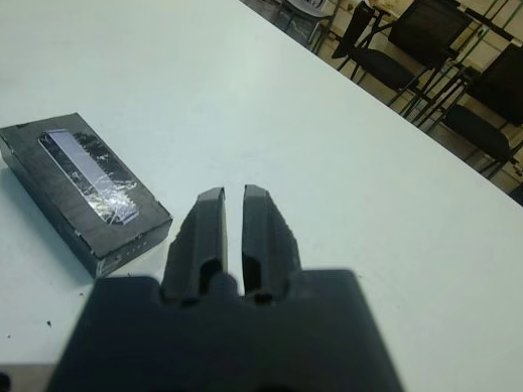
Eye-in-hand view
Q1. What's the minimum gripper opening that fits around the box at (x=109, y=219) (centimeters)?
A1. around 6cm

